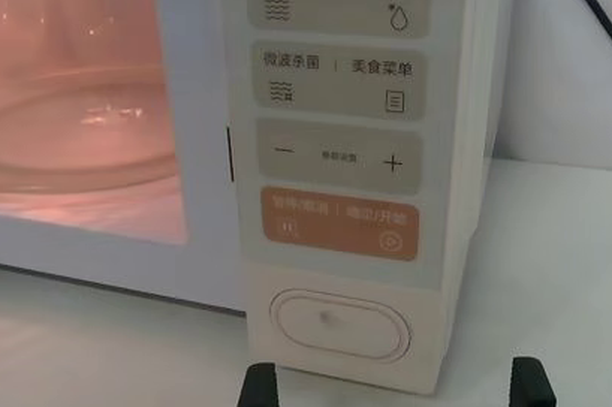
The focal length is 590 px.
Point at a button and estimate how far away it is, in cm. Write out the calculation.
Pixel: (338, 326)
Opposite edges: (271, 311), (409, 338)
Size in pixels = √((409 - 271)² + (338 - 311)²) = 141 px
Real size ≈ 5.7 cm
Distance = focal length · real size / size in pixels = 590 · 5.7 / 141 = 23.9 cm
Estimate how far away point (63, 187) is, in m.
0.32
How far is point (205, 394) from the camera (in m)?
0.26
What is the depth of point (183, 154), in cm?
22.0
